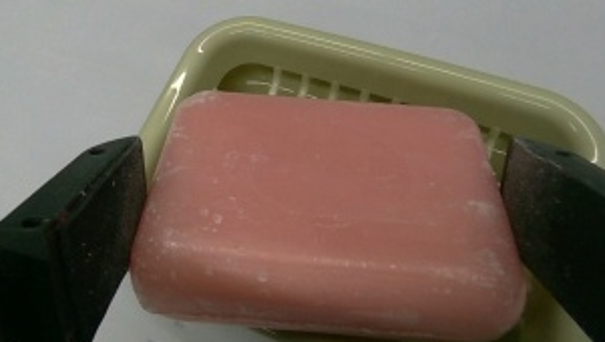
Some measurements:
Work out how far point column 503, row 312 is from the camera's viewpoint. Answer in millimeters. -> It's about 75 millimeters away.
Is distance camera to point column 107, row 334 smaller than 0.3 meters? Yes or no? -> yes
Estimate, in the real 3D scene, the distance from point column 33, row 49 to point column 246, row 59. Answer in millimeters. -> That's roughly 107 millimeters.
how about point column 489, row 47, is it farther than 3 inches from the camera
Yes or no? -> yes
